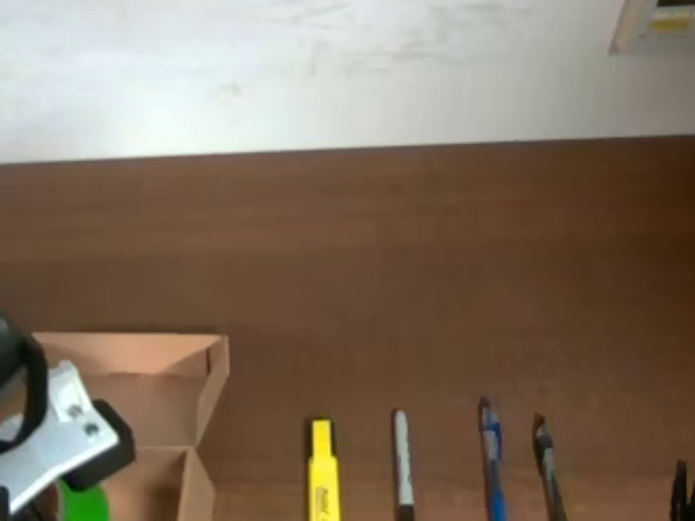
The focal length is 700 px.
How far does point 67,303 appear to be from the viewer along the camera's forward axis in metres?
0.726

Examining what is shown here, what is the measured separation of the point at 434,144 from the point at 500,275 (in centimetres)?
20.5

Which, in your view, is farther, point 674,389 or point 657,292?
point 657,292

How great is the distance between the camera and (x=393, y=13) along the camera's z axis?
709 mm

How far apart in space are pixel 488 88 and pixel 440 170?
10.9 centimetres

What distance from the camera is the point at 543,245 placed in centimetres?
76.5

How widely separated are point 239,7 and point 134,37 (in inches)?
4.58

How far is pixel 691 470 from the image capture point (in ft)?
2.019

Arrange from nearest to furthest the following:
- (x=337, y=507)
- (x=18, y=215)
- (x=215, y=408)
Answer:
1. (x=337, y=507)
2. (x=215, y=408)
3. (x=18, y=215)

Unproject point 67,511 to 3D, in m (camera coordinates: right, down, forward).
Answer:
(-0.204, 0.183, 0.508)

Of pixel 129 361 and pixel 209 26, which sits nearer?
pixel 129 361

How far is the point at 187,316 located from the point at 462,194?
1.116 ft

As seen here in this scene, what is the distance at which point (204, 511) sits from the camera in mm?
572

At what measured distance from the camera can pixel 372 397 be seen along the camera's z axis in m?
0.659

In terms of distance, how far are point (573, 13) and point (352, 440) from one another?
1.601 ft

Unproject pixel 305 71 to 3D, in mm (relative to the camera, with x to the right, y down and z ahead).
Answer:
(-46, -207, 760)

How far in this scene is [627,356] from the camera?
0.682 metres

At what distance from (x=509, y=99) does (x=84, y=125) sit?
496 millimetres

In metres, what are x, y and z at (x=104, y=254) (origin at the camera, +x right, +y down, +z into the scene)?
(-0.268, -0.007, 0.764)

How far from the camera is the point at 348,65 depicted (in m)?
0.758

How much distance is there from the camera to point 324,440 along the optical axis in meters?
0.619

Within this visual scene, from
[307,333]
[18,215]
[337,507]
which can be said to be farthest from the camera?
[18,215]

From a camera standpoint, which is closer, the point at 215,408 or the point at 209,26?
the point at 215,408
